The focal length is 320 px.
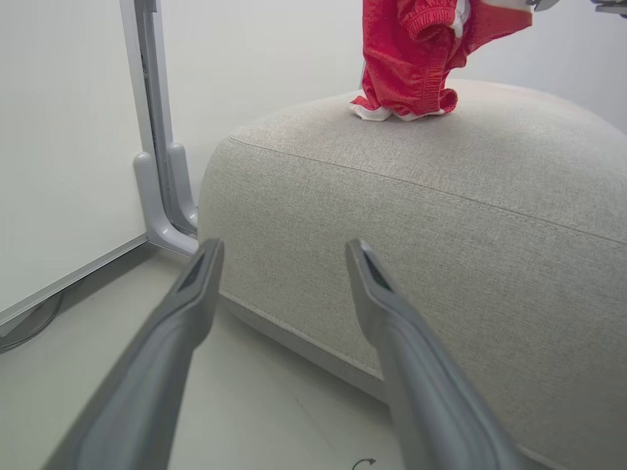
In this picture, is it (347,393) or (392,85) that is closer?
(392,85)

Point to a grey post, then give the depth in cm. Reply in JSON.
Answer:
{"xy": [154, 130], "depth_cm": 59.7}

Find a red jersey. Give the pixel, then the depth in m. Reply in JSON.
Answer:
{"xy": [409, 58], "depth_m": 0.317}

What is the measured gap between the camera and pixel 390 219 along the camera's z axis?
0.965ft

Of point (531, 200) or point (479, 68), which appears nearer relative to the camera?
point (531, 200)

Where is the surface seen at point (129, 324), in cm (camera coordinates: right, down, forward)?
(-31.8, 15.5, 53.7)

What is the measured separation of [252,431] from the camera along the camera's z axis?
0.42 metres

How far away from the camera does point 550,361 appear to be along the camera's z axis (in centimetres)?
26.3

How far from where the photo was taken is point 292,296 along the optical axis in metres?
0.38

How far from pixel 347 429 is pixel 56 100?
0.60 metres

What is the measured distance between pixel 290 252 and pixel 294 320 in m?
0.10

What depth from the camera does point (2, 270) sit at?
16.33 inches

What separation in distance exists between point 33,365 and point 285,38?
886 mm

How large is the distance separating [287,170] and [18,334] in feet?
1.72

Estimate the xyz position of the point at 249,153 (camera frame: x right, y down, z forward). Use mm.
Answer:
(-75, -95, 367)

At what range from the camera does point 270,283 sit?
39.2 centimetres

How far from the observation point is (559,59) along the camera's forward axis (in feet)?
3.23

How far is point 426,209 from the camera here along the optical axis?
0.927 ft

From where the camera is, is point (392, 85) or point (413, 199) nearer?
point (413, 199)
